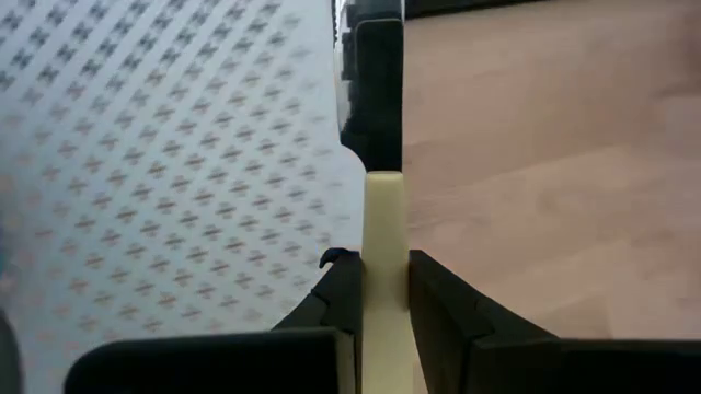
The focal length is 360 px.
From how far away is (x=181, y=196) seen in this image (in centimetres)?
15.2

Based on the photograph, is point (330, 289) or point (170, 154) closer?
point (330, 289)

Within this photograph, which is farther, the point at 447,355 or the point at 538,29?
the point at 538,29

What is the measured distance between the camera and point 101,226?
0.147 metres

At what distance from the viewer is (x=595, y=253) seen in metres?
0.350

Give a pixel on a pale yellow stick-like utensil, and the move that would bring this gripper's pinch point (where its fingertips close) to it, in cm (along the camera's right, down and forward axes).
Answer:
[383,241], offset (-0.2, -0.8, -1.2)

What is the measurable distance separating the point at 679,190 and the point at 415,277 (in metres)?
0.438

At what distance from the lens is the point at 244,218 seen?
0.513 ft

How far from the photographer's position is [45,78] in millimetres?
144

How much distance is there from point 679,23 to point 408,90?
329 millimetres

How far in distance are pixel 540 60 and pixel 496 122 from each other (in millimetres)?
82

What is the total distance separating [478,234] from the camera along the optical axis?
1.072ft

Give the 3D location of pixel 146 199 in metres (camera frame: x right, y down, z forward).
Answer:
(-0.088, 0.000, 0.150)

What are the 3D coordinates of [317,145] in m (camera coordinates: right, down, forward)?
(-0.017, -0.026, 0.164)

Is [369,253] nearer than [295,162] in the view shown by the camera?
Yes

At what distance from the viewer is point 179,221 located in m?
0.152

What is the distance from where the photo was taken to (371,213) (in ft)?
0.323

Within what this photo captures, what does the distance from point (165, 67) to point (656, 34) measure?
483 millimetres
